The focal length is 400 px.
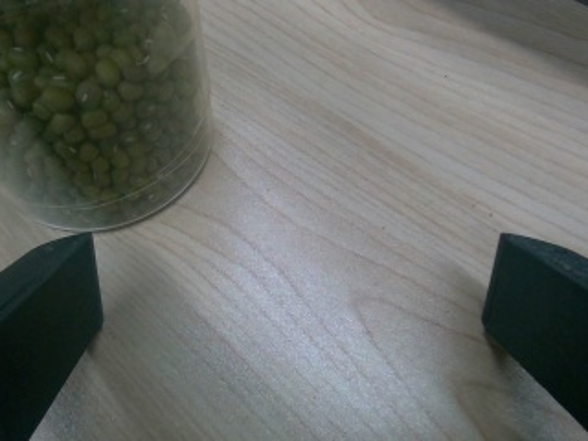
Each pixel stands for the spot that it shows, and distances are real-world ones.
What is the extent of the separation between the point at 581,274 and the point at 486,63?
0.370ft

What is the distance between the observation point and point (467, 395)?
0.102m

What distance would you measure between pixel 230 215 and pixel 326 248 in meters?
0.030

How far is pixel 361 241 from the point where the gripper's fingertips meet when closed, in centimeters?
2.2

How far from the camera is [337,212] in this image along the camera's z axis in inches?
4.83

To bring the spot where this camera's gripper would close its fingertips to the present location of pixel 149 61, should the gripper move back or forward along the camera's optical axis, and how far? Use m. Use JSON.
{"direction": "back", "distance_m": 0.030}

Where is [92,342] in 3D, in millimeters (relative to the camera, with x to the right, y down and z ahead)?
(-51, 31, 97)

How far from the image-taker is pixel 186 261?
0.111 metres

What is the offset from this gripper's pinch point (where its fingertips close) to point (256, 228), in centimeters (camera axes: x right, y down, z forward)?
(-0.9, -0.4, 0.5)

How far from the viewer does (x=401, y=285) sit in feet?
0.373

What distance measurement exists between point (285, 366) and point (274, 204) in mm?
47

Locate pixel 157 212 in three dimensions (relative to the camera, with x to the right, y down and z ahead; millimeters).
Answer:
(-41, -2, 115)

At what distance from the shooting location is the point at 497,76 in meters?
0.154

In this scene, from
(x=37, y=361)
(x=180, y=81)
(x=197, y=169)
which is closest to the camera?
(x=37, y=361)

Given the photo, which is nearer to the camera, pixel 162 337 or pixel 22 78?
pixel 22 78

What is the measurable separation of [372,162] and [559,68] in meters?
0.086

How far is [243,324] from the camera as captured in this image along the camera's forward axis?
10.5 centimetres

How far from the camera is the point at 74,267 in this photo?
72mm

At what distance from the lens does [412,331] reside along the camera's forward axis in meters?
0.108

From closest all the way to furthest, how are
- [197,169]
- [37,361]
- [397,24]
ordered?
[37,361] < [197,169] < [397,24]

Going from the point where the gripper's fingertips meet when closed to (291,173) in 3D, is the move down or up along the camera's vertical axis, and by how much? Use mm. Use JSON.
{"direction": "up", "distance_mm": 22}

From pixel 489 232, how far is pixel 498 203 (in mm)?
11

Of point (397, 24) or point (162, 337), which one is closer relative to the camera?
point (162, 337)

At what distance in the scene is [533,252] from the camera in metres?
0.077

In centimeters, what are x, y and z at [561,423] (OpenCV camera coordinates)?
(5.5, 4.2, 8.8)

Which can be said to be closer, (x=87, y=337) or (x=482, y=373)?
(x=87, y=337)
